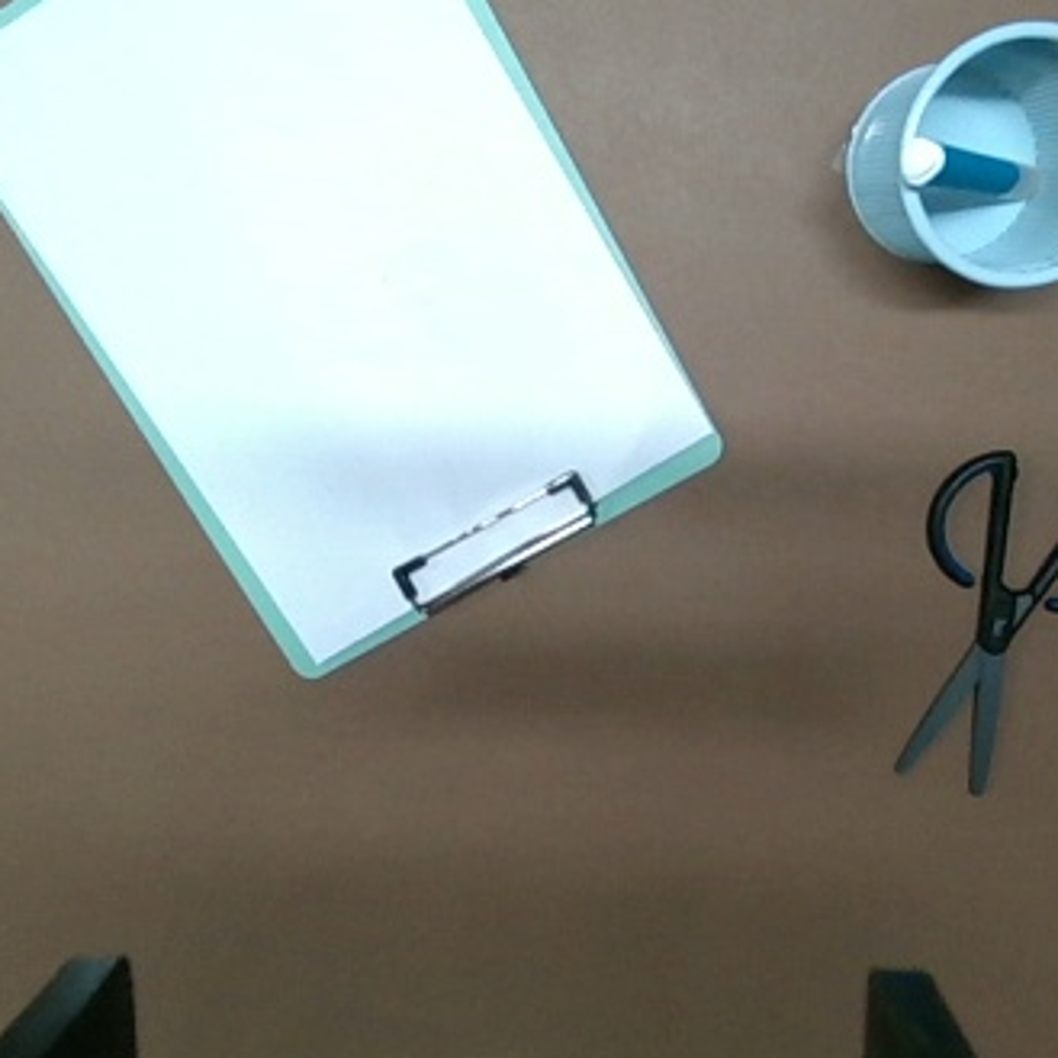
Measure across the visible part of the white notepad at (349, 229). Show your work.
Actual size ~ 22.0 cm
Opposite edges: (103, 365), (548, 119)
Apparent size = sqrt((548 - 103)**2 + (365 - 119)**2) = 508 px
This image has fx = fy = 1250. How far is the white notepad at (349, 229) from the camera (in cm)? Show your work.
Distance from the camera = focal length * actual size / apparent size = 1250 * 22.0 / 508 = 54.1 cm
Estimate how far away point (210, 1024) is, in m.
0.621
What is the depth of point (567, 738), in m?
0.588
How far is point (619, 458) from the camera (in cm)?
55.4
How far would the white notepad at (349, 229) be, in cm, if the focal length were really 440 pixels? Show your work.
Distance from the camera = focal length * actual size / apparent size = 440 * 22.0 / 508 = 19.1 cm
